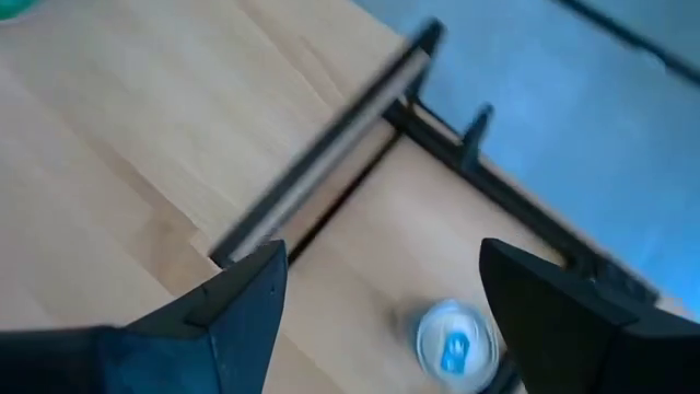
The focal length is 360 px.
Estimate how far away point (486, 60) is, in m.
1.307
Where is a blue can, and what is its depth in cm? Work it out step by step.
Position in the image: (457, 354)
Opposite edges: (421, 318), (495, 372)
Apparent size = sqrt((495 - 421)^2 + (372 - 318)^2) = 92 px
Real size ≈ 8.0 cm
Distance = focal length * real size / apparent size = 360 * 8.0 / 92 = 31.3 cm
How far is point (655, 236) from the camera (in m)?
1.141
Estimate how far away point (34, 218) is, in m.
0.372
